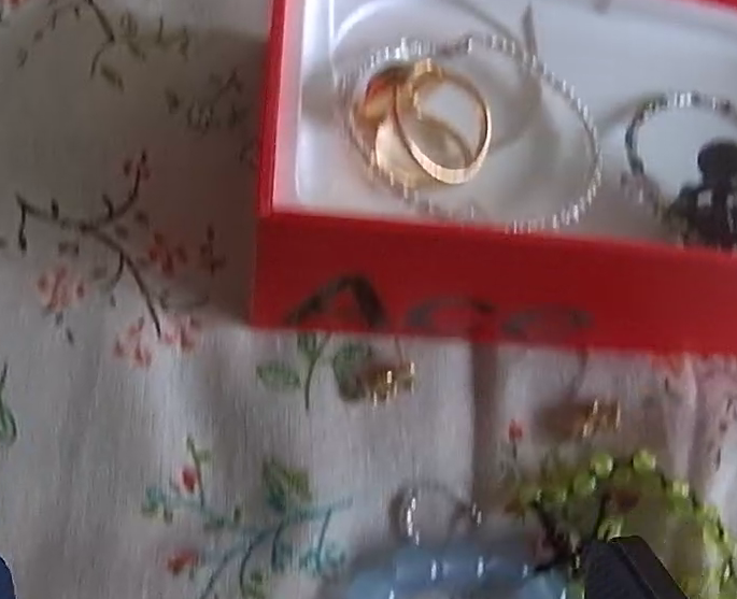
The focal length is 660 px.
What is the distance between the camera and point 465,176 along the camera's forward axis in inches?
6.72

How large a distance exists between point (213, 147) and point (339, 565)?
11.0 cm

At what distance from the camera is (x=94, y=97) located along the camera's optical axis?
19.7cm

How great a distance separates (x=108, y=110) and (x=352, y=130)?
0.074 metres

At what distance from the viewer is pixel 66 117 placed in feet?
0.632

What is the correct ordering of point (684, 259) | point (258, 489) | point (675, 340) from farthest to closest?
point (675, 340)
point (258, 489)
point (684, 259)

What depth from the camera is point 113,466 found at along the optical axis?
16.4 cm

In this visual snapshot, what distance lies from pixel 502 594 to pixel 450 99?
115 millimetres

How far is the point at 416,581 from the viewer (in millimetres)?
170

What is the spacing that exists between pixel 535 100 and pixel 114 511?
5.37 inches

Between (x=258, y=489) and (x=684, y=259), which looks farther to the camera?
(x=258, y=489)

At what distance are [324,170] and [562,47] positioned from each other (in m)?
0.077

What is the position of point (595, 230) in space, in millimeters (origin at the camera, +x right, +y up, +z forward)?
(50, 15, 168)

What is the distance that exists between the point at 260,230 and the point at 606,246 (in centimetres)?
6.6

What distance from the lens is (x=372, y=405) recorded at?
18.5 centimetres

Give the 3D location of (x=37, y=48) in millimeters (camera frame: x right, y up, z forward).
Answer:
(-92, 71, 200)

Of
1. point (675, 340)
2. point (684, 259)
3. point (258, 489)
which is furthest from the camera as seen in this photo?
point (675, 340)

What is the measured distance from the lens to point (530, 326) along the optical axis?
18.5 cm

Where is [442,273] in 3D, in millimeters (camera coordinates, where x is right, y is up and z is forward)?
(15, 5, 159)

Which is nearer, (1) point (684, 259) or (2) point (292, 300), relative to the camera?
(1) point (684, 259)

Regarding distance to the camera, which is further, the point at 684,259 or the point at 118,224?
the point at 118,224

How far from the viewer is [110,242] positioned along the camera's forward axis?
0.182m

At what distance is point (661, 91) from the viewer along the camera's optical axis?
0.192 meters
